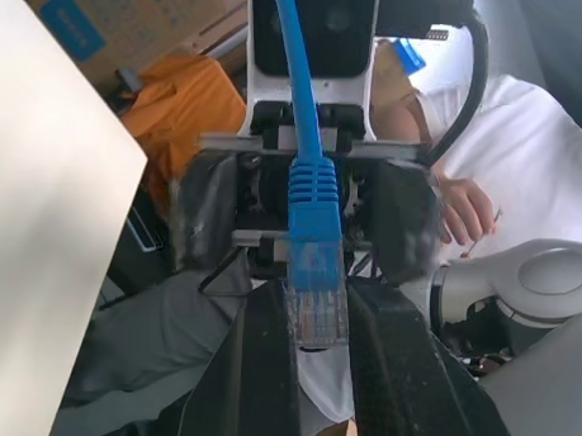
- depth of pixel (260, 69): 20 centimetres
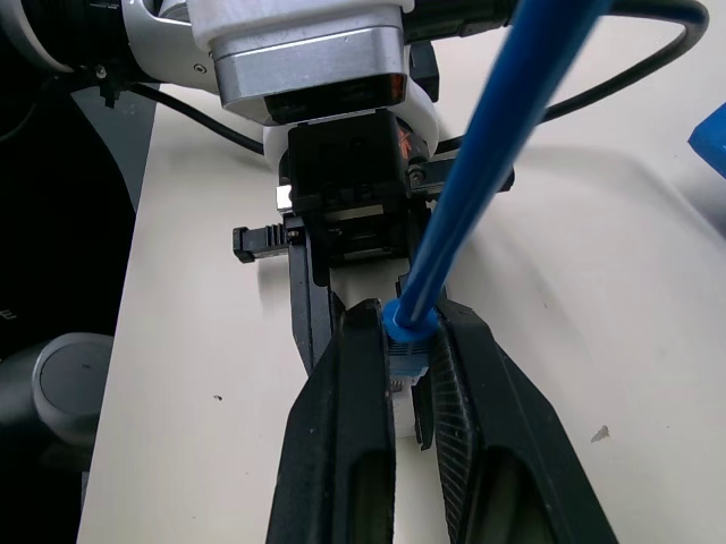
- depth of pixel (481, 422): 6 centimetres
